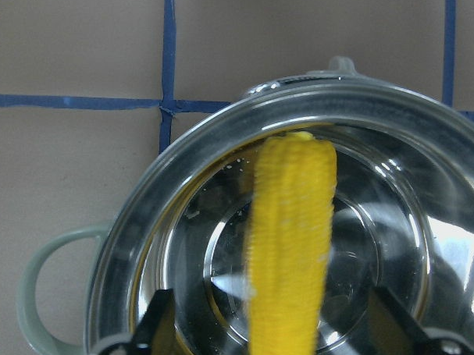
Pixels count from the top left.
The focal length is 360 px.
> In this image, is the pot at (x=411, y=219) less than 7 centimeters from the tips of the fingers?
No
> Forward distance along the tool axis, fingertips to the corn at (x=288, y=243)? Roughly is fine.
About 2 inches
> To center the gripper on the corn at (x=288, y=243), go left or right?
Right
